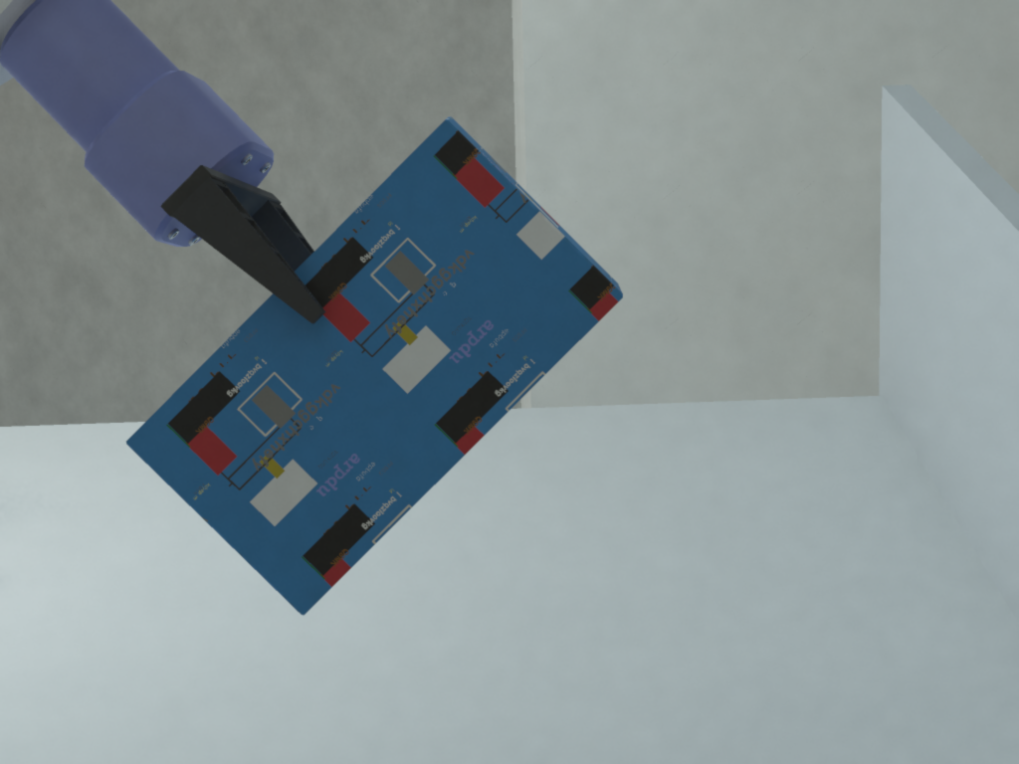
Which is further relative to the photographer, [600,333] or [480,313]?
[600,333]

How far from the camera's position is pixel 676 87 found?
2.547 m

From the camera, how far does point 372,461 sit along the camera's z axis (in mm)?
1147

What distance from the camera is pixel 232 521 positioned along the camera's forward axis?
1.150 meters

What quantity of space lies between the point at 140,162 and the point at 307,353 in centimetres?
9.6

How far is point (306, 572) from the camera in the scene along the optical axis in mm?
1152

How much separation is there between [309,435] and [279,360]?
30 millimetres

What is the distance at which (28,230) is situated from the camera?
14.943ft

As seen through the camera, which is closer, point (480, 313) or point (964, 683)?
point (480, 313)

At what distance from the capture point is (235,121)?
1.169 metres

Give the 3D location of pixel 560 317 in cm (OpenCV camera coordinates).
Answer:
(1.9, -2.4, 114.1)

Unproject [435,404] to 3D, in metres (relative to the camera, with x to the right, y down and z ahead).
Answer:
(-0.028, 0.008, 1.145)

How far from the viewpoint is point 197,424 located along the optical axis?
1.146 m

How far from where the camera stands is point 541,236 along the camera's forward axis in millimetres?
1138

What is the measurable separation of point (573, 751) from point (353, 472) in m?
0.457

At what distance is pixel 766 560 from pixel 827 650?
0.511 feet

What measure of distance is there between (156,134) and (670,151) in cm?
144.1

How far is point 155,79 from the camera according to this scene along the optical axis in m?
1.155

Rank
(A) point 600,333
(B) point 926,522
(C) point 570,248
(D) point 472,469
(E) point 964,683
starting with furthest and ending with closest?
(A) point 600,333 > (D) point 472,469 > (B) point 926,522 > (E) point 964,683 > (C) point 570,248

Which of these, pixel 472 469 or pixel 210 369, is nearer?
pixel 210 369

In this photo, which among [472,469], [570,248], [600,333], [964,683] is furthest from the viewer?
[600,333]

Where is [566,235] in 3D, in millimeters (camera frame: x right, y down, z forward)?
(22, -56, 1166)

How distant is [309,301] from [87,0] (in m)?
0.154
